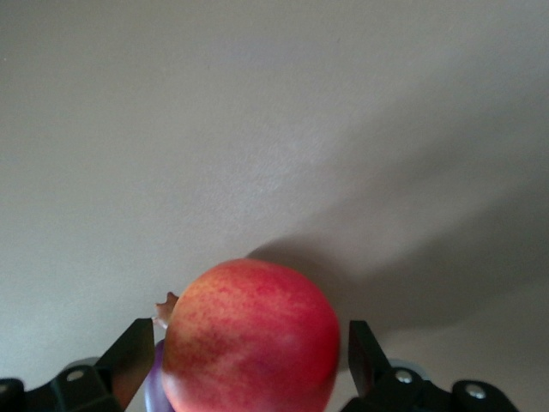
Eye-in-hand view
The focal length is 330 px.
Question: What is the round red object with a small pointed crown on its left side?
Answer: It appears to be a pomegranate.

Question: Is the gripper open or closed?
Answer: The gripper is open, with its two black jaws spread apart.

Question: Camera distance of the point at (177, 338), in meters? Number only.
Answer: 0.136

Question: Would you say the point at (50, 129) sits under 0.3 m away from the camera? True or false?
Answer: true

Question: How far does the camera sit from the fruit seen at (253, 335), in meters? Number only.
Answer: 0.127

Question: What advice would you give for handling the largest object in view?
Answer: It should be held gently but securely around its rounded sides, so that its skin is not bruised and it does not roll away.

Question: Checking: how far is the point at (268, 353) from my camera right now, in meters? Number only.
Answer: 0.126

